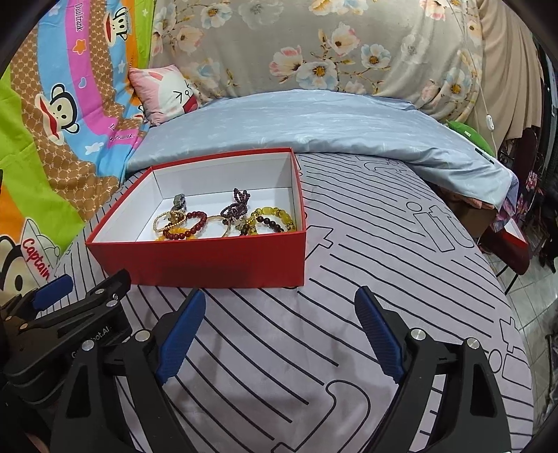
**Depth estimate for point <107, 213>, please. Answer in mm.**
200 mm

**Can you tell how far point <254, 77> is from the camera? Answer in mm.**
932 mm

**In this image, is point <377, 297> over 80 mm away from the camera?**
yes

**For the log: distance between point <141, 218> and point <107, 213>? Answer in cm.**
7.2 cm

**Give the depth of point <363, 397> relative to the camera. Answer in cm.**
11.5 cm

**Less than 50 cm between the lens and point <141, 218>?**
yes

